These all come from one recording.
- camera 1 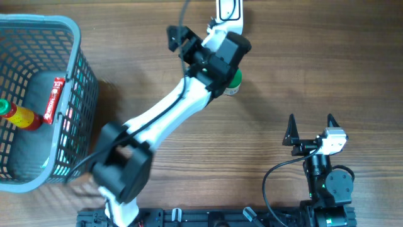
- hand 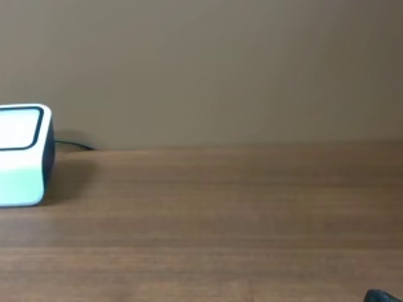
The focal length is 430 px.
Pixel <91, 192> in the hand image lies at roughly 52.1 centimeters from the camera.
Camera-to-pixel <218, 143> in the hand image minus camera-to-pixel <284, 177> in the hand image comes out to 8.8 centimeters.
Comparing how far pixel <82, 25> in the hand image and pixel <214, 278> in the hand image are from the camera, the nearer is pixel <214, 278> in the hand image.
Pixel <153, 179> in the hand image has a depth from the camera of 55.6 centimeters.
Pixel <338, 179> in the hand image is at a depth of 56.2 centimeters.
